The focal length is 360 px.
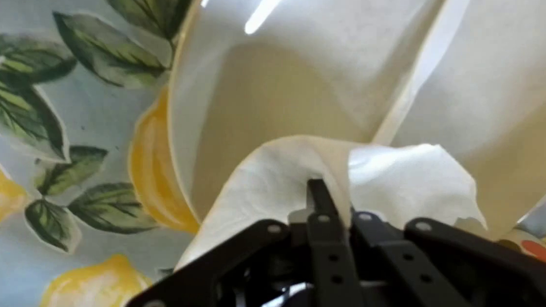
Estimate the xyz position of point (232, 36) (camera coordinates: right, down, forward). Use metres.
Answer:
(-0.018, -0.051, 0.157)

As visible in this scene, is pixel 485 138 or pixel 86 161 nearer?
pixel 86 161

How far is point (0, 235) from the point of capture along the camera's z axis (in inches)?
7.04

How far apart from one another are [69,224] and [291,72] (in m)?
0.14

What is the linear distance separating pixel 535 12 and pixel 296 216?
0.16 meters

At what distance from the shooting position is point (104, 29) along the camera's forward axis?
146mm

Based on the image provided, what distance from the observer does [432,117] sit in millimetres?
201

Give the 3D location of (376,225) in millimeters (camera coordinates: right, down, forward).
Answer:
(36, 25, 124)

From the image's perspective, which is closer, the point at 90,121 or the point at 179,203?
the point at 90,121

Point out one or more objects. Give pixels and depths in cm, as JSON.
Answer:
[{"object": "plate", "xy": [298, 93], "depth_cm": 17.6}, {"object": "raised divider", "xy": [435, 54], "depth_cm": 18.3}, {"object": "tabletop", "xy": [108, 113], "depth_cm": 16.2}]

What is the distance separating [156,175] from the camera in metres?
0.18

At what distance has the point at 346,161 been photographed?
15.4 centimetres

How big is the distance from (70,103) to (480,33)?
199mm

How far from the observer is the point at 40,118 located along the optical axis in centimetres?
15.6

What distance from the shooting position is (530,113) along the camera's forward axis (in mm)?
216

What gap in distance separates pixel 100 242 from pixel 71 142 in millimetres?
62

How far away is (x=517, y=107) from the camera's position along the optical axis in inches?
8.37

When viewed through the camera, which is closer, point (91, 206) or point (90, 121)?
point (90, 121)
